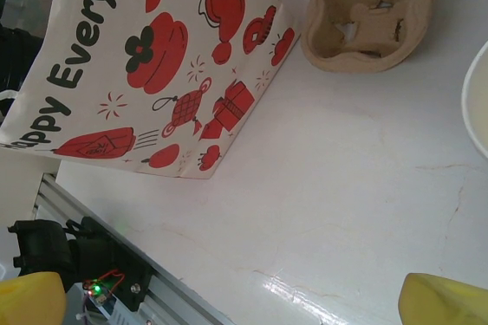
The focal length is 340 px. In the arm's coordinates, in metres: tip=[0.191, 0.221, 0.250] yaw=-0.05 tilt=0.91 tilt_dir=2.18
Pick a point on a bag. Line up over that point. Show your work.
Bag: at (162, 52)
Where the gripper would land: (409, 258)
Offset right in the image ≈ -0.126 m
Offset up in the image ≈ 0.154 m
Image right, in the arm's axes = (cos(yaw), sin(yaw)) = (cos(-0.05), sin(-0.05)) = (0.999, -0.050)
Image up, in the arm's axes = (-sin(yaw), cos(yaw)) = (0.050, 0.999)
Move = offset right * image right + offset up * image up = -0.126 * (0.999, -0.050) + 0.154 * (0.050, 0.999) = (-0.118, 0.160) m
Target = tip + move = (0.191, 0.221) + (-0.118, 0.160) = (0.073, 0.381) m
Length of the move = sqrt((-0.118)^2 + 0.160^2) = 0.199 m
Lined up already (within 0.02 m)? 0.199 >= 0.02, so no
